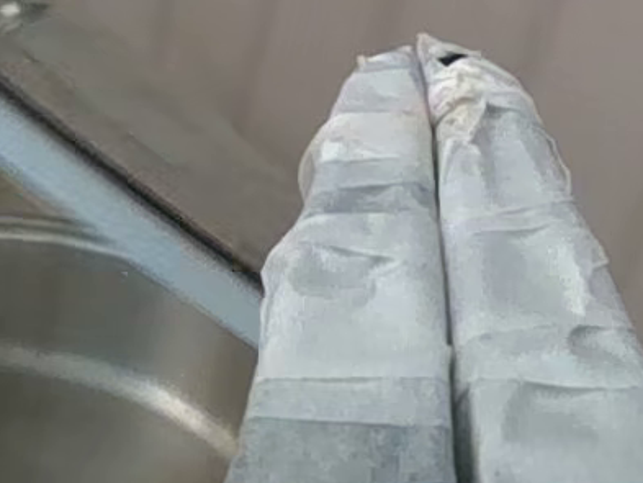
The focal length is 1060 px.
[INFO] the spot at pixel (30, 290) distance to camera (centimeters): 51.3
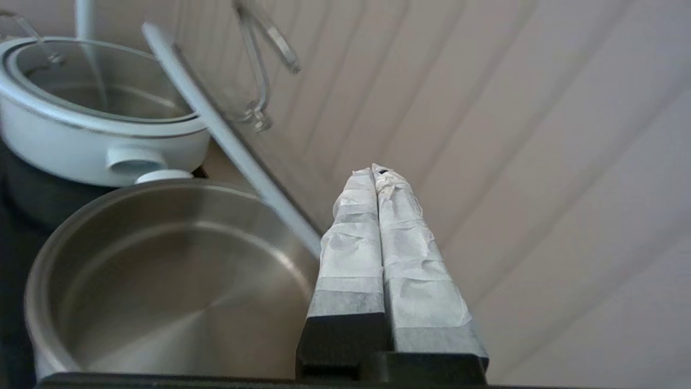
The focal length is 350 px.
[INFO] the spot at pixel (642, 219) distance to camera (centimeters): 31.0
